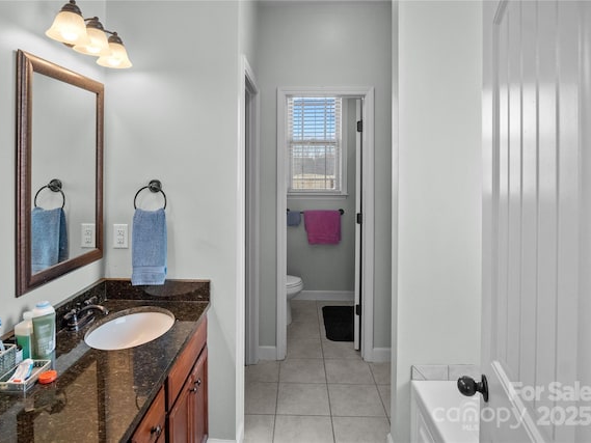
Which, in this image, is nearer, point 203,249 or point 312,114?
point 203,249

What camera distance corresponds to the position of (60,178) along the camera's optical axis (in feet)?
5.28

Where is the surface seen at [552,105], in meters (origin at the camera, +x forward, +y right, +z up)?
(0.68, 0.43, 0.19)

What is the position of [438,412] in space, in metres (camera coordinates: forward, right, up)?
(1.69, 0.60, -0.80)

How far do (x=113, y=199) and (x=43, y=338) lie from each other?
33.4 inches

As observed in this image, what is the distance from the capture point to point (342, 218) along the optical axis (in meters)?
4.66

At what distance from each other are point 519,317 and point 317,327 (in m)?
3.17

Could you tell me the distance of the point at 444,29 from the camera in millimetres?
1895

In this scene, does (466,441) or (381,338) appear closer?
(466,441)

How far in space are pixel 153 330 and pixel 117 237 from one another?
0.53m

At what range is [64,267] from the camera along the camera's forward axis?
165cm

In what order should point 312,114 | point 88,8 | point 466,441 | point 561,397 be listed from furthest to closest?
1. point 312,114
2. point 88,8
3. point 466,441
4. point 561,397

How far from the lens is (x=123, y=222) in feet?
6.57

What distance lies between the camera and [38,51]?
4.80 feet

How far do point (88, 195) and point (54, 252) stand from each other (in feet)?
1.16

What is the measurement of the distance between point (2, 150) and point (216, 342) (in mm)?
1249

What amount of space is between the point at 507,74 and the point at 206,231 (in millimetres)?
1477

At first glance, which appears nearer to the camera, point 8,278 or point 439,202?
point 8,278

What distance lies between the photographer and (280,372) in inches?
116

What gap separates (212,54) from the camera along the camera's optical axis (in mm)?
1949

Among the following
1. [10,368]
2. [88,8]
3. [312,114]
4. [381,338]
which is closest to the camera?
[10,368]

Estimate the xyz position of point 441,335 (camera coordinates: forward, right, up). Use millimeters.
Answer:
(1966, 709, -555)

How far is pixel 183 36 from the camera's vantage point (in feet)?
6.39
